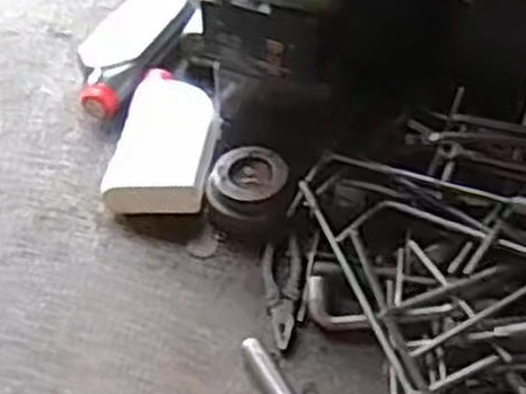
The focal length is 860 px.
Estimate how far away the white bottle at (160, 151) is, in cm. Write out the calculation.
Endpoints: (185, 81), (135, 215)
Actual size ≈ 18.1 cm
Size in the image = √((185 - 135)² + (215 - 81)²) = 143 px
Depth = focal length × actual size / size in the image = 860 × 18.1 / 143 = 108.9 cm
